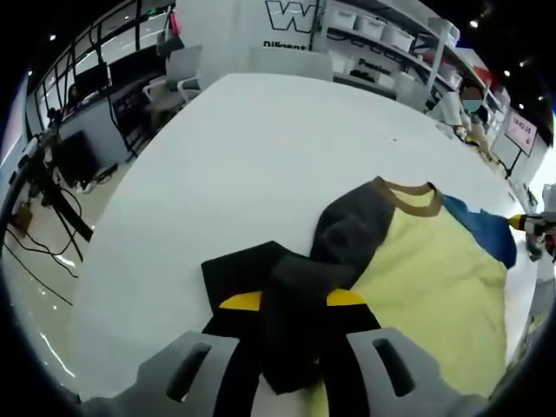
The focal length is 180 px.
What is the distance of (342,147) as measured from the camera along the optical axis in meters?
0.277

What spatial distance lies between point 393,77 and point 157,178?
258.7 centimetres

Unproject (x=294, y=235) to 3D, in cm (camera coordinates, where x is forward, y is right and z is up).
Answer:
(16.5, 1.1, -2.5)

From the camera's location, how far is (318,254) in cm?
13.6

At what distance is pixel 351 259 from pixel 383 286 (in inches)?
1.67

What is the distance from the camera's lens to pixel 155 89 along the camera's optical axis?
1.216m

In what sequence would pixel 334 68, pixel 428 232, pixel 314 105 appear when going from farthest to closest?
pixel 334 68
pixel 314 105
pixel 428 232

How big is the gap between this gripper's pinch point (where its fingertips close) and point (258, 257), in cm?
2.2

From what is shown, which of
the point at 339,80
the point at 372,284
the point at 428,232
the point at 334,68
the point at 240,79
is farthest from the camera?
the point at 339,80

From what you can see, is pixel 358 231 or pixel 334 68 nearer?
pixel 358 231

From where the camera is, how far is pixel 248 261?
0.423 feet

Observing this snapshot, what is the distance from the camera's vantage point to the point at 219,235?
156 millimetres

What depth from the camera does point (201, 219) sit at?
16.5 cm

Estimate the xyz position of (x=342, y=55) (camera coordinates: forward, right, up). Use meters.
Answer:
(1.439, 0.672, 1.702)

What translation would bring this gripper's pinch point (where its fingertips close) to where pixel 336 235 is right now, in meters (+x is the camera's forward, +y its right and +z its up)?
(0.012, 0.044, 0.029)

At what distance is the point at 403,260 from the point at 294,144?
21.2cm

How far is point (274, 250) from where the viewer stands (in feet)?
0.442

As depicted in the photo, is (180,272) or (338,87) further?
(338,87)

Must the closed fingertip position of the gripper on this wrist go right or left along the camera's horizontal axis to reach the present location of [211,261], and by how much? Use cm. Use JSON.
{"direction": "left", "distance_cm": 5.1}

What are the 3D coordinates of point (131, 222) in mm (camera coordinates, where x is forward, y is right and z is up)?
(150, -164, -16)

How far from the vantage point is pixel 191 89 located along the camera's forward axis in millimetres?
1363

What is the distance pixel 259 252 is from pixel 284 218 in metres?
0.050

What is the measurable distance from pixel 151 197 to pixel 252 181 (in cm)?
12.3

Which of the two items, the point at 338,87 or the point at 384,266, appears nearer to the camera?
the point at 384,266

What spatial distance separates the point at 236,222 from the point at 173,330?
112 mm

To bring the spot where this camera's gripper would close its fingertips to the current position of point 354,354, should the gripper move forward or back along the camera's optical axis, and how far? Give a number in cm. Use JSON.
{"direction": "back", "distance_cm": 7.8}

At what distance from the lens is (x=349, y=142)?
0.960ft
